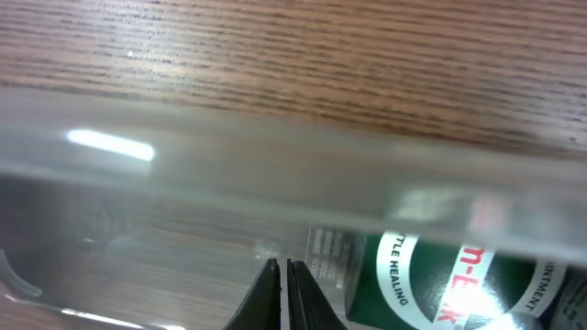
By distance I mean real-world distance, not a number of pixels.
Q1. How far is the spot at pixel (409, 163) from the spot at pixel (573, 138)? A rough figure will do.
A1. 58 millimeters

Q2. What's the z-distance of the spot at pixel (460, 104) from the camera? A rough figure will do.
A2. 110 millimeters

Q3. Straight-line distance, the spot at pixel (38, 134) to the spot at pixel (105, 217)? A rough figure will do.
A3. 49 millimeters

